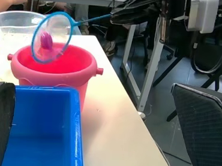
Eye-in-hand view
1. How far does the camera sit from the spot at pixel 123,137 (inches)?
Maybe 13.1 in.
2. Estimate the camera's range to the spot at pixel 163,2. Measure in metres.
It's roughly 0.328 m from the lens.
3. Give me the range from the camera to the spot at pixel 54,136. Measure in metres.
Depth: 0.284 m.
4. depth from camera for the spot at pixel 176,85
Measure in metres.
It's about 0.102 m away.
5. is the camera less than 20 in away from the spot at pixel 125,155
Yep
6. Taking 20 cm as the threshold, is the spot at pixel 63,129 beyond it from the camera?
Yep
